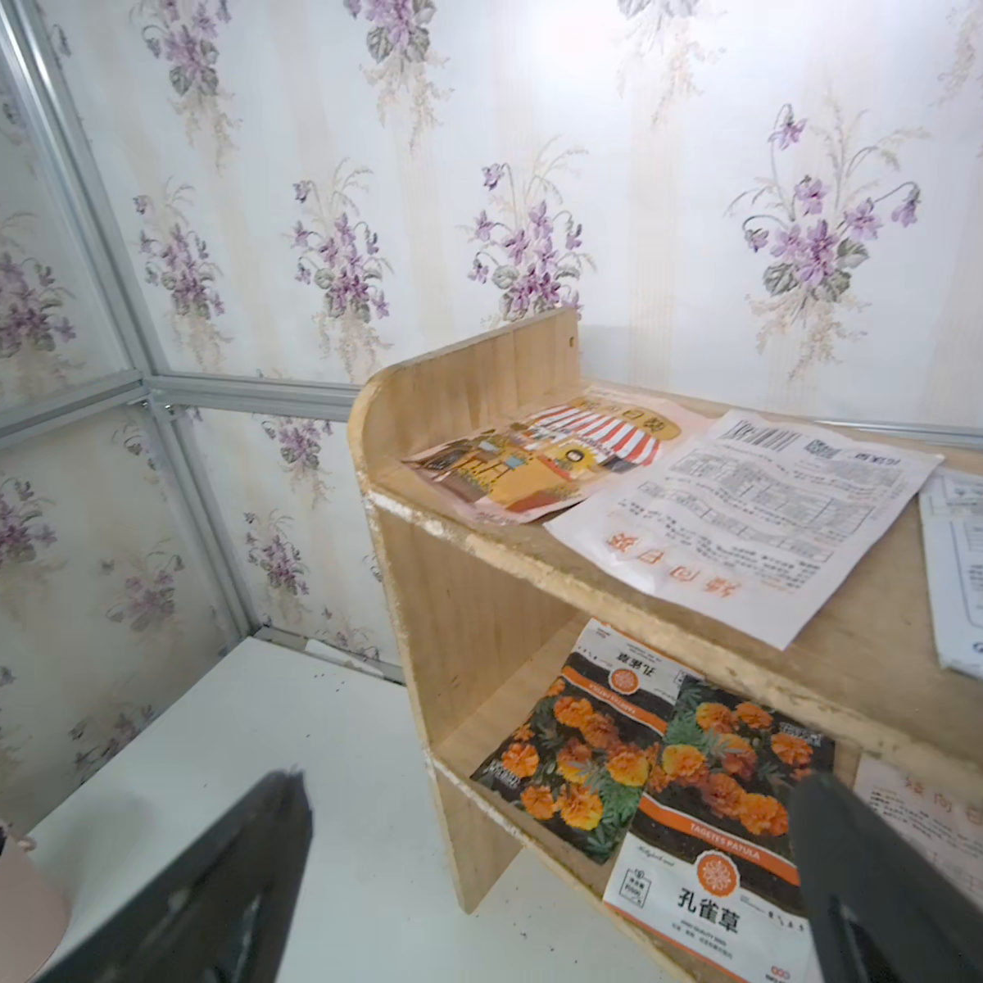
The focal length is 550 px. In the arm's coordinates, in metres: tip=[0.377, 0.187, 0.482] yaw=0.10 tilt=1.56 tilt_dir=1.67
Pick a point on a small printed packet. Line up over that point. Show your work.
Small printed packet: at (573, 763)
Going straight down, the gripper lands at: (558, 958)
Offset right in the image ≈ 0.003 m
Offset up in the image ≈ 0.203 m
Image right, in the arm's axes = (cos(yaw), sin(yaw)) = (cos(0.10), sin(0.10)) = (0.995, 0.100)
Image up, in the arm's axes = (-sin(yaw), cos(yaw)) = (-0.100, 0.995)
Move = offset right × image right + offset up × image up = 0.003 × (0.995, 0.100) + 0.203 × (-0.100, 0.995) = (-0.017, 0.202) m
Goal = tip + move = (0.377, 0.187) + (-0.017, 0.202) = (0.360, 0.389) m
Distance to move = √((-0.017)² + 0.202²) = 0.203 m
Already lined up (within 0.02 m)? 0.203 ≥ 0.02, so no
